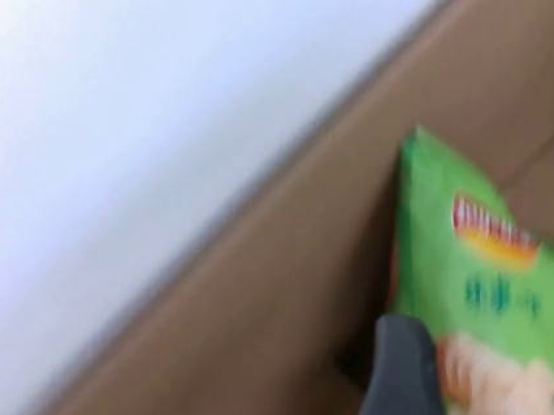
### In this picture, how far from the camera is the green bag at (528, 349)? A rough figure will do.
266 mm

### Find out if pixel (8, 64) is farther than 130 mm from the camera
yes

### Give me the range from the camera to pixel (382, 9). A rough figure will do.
264 mm

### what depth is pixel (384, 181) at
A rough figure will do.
303 mm

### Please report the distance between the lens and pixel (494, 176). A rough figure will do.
373 mm

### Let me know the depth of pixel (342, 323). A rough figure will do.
352 mm

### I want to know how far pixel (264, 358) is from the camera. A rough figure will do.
324 mm

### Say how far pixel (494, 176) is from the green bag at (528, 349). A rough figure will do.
125 mm

